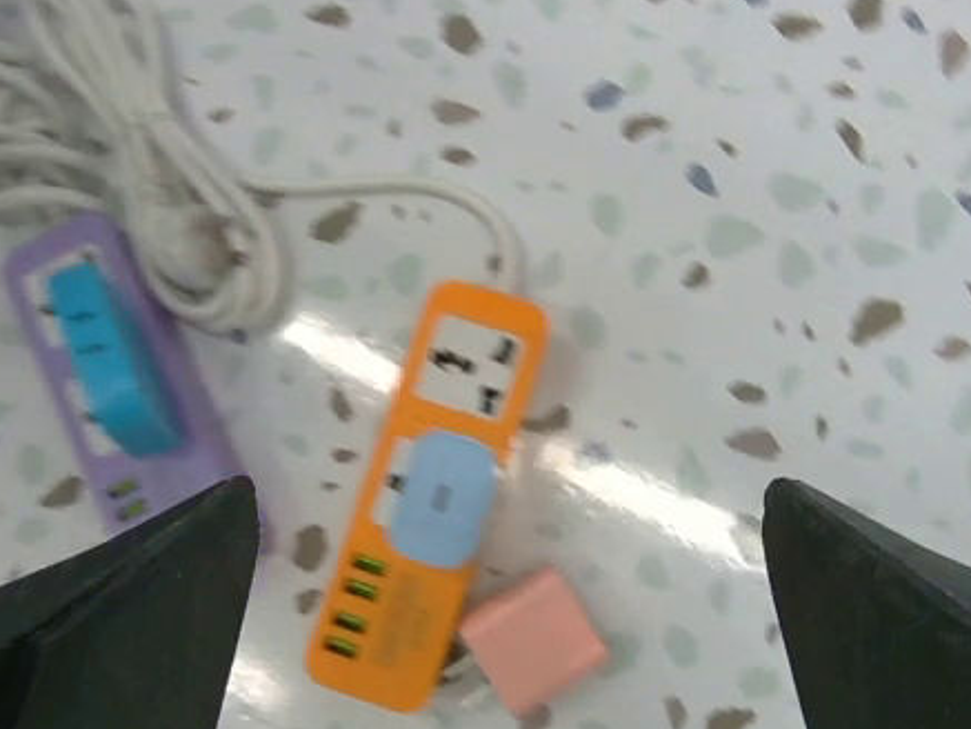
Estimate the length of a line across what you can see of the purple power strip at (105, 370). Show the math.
True size ≈ 5.3 cm
Edge pixels: (53, 395), (180, 336)
Size in pixels = √((180 - 53)² + (395 - 336)²) = 140 px
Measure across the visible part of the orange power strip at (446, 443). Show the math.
True size ≈ 15.8 cm
Edge pixels: (362, 699), (497, 292)
Size in pixels = √((497 - 362)² + (699 - 292)²) = 429 px
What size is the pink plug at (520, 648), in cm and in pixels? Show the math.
True size ≈ 4.2 cm
Edge pixels: (484, 671), (583, 611)
Size in pixels = √((583 - 484)² + (671 - 611)²) = 116 px
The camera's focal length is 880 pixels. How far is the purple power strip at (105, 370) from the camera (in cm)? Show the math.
Depth = focal length × true size / size in pixels = 880 × 5.3 / 140 = 33.3 cm
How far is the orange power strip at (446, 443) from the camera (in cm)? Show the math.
Depth = focal length × true size / size in pixels = 880 × 15.8 / 429 = 32.4 cm
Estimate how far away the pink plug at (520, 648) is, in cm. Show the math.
Depth = focal length × true size / size in pixels = 880 × 4.2 / 116 = 31.9 cm
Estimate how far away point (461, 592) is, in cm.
31.9
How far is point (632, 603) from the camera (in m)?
0.34
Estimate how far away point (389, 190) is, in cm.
37.8
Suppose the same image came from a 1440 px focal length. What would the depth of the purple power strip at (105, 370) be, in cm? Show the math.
Depth = focal length × true size / size in pixels = 1440 × 5.3 / 140 = 54.5 cm
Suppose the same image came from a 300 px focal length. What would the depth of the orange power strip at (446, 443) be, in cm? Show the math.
Depth = focal length × true size / size in pixels = 300 × 15.8 / 429 = 11.0 cm
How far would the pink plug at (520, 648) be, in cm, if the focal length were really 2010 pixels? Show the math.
Depth = focal length × true size / size in pixels = 2010 × 4.2 / 116 = 72.8 cm
